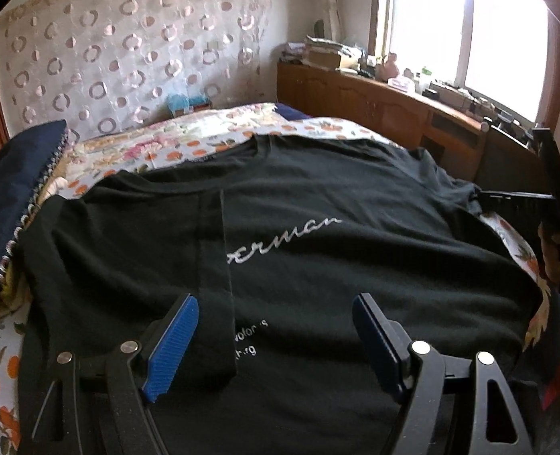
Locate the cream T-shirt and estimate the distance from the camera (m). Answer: I can't spot any cream T-shirt.
Depth of the black T-shirt located at x=321, y=222 from the viewer (m)? Answer: 0.21 m
Find the wooden cabinet. Give the pixel, then the depth in m. Answer: x=381, y=102, 1.23 m
Estimate the camera's range to pixel x=300, y=121. In m, please. Answer: 0.43 m
Nearer to camera: pixel x=465, y=290, or pixel x=360, y=95? Answer: Pixel x=465, y=290
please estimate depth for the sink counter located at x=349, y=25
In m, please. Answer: There isn't a sink counter in this view.
